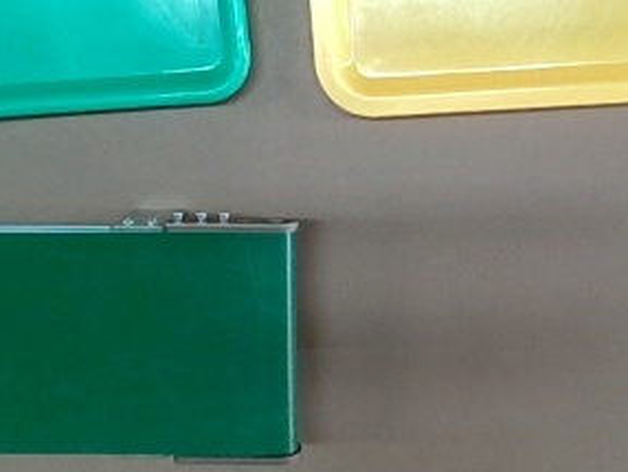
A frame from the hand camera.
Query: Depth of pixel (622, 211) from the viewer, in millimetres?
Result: Approximately 574 mm.
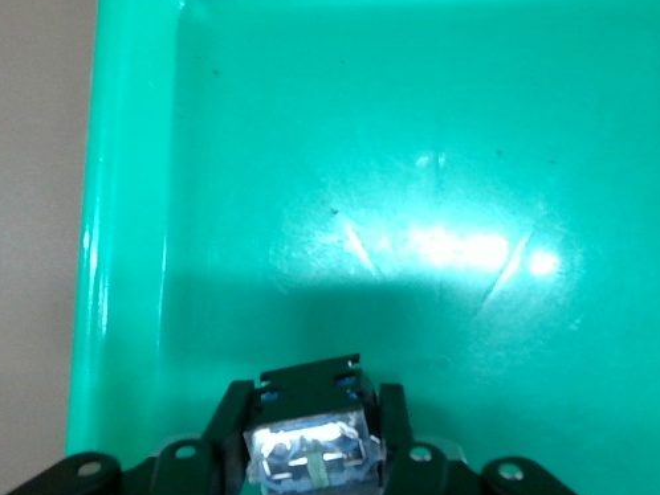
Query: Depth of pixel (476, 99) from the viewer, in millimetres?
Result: Approximately 192 mm.
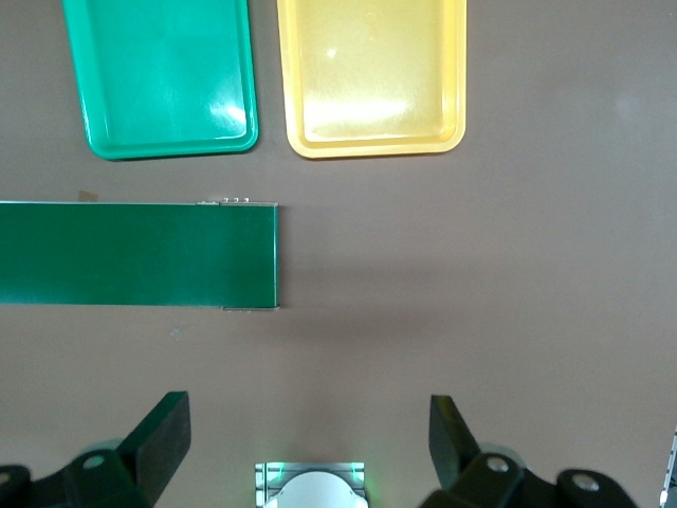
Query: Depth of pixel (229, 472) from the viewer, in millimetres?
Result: Approximately 734 mm.
